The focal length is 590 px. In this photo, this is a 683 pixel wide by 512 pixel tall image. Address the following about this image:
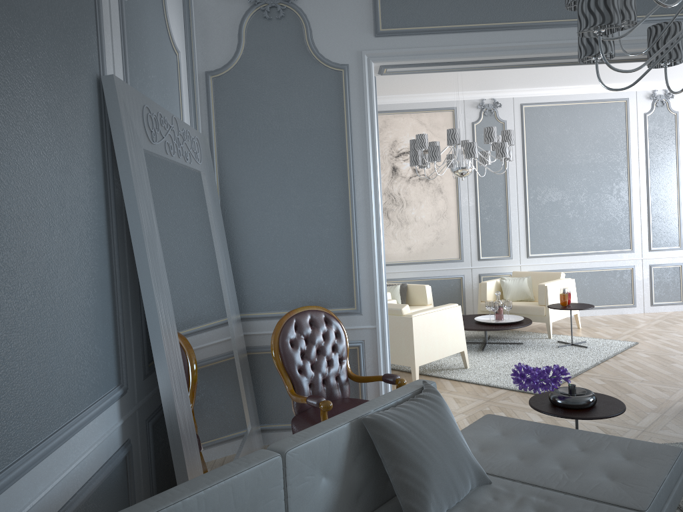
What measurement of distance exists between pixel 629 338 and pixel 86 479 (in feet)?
17.9

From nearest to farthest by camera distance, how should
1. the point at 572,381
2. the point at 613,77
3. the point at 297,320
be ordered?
the point at 297,320 < the point at 572,381 < the point at 613,77

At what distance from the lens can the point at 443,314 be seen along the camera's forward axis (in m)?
4.75

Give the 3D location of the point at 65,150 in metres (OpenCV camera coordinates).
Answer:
(-0.77, -0.27, 1.64)

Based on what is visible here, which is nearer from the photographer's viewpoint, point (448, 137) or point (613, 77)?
point (448, 137)

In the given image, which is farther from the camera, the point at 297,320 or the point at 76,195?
the point at 297,320

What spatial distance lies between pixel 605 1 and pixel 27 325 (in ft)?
5.72

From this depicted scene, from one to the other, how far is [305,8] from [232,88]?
617 mm

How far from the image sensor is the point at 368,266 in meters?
3.43

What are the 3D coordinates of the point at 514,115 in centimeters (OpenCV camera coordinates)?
(206, -155, 704)

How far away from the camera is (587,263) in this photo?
7108mm

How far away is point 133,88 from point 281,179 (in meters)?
1.40

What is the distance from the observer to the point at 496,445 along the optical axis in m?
2.34

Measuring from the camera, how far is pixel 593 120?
7046 millimetres

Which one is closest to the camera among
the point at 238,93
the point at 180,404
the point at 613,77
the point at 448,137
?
the point at 180,404

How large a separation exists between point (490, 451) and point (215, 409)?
1.14 metres

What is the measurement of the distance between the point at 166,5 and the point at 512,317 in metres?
4.43

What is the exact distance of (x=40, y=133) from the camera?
1509 millimetres

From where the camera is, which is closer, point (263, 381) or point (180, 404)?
point (180, 404)

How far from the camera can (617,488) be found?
75.5 inches

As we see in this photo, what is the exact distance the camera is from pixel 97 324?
179 centimetres

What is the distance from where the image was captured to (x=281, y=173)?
3410 millimetres

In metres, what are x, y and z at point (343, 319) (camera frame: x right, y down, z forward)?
(0.01, 0.43, 3.44)
